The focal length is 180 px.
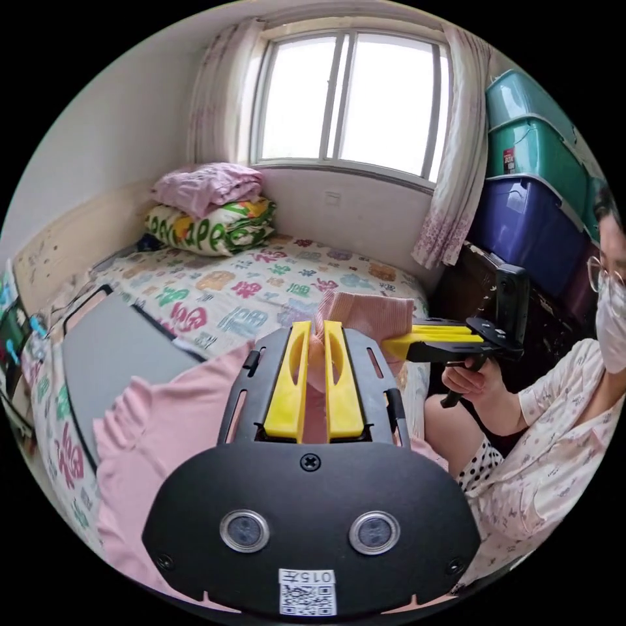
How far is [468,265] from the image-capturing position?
73.8 centimetres

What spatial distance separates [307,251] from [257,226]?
0.446m

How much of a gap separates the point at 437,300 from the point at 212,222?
1.601 meters

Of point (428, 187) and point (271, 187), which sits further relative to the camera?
point (271, 187)

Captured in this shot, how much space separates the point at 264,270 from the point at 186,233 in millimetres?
690

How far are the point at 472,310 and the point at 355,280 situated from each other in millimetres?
664

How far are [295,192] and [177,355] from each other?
1.414 m

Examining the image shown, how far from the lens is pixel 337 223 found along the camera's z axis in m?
1.322

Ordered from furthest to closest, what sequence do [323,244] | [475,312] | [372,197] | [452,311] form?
[323,244], [372,197], [452,311], [475,312]

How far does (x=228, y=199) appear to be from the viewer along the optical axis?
1021mm

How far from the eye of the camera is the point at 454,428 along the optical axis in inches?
16.13

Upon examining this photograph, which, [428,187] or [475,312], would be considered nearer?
[475,312]

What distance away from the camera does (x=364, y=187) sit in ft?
3.523

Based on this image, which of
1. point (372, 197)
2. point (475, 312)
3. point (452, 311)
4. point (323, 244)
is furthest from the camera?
point (323, 244)

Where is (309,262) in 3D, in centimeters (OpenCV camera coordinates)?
(-4.4, -39.0, 119.7)

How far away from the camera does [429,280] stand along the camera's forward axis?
4.033ft

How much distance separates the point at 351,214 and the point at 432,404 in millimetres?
1309

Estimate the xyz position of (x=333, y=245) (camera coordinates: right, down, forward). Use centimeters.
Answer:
(14.7, -62.3, 145.0)

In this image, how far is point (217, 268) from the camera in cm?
101.7

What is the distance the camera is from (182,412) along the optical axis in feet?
1.195

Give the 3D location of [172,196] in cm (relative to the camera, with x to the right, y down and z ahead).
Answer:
(-108.7, -93.7, 93.1)

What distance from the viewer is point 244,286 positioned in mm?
882

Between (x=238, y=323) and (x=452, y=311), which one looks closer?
(x=238, y=323)
